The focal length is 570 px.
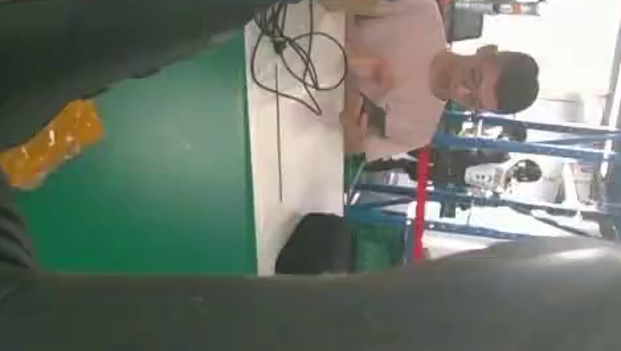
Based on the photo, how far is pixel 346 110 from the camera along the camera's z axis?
1.48 meters

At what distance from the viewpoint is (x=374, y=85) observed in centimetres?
150.4

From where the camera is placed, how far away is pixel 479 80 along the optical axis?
4.714ft

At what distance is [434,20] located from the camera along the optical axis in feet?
5.29
